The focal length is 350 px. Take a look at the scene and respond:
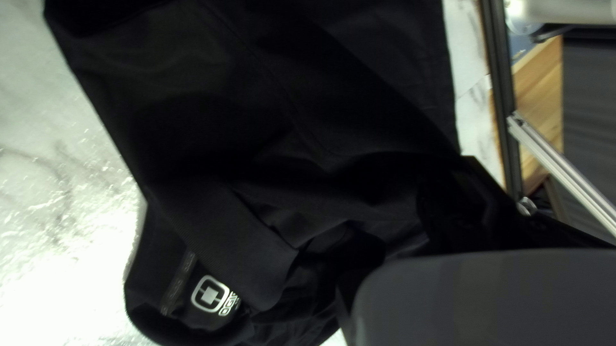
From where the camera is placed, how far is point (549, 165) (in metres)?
0.493

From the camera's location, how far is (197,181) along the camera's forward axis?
27.9 cm

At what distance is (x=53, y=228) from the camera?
0.883 ft

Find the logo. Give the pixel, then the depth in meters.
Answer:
(210,293), 0.305 meters

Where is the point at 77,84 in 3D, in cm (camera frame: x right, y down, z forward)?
(-16.2, -6.8, 24.2)

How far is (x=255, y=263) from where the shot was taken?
30.5cm

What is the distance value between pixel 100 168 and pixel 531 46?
562 millimetres

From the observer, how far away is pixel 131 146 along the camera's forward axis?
0.268 meters

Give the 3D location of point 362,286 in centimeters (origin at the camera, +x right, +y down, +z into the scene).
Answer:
(1.2, 2.3, 7.7)

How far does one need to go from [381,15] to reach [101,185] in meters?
0.298

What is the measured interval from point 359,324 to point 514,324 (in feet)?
0.092

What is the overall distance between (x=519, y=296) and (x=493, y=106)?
1.663 feet

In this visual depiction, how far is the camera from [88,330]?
12.48 inches

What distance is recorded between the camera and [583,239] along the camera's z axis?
10.7 cm

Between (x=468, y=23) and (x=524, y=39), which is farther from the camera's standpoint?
(x=524, y=39)

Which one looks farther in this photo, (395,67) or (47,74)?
(395,67)

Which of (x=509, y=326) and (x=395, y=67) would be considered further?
(x=395, y=67)

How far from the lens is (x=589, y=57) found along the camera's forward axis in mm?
832

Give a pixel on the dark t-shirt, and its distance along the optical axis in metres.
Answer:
(270, 120), 0.299 metres
